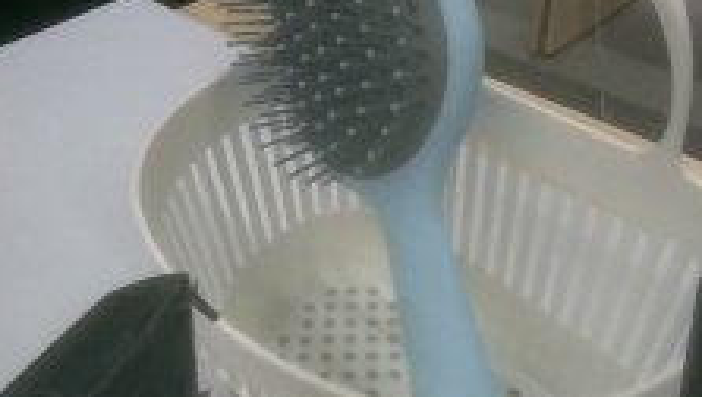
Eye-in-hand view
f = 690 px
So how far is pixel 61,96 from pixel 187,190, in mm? 252 mm
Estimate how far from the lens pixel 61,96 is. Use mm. 424 mm
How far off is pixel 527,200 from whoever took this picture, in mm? 220 mm
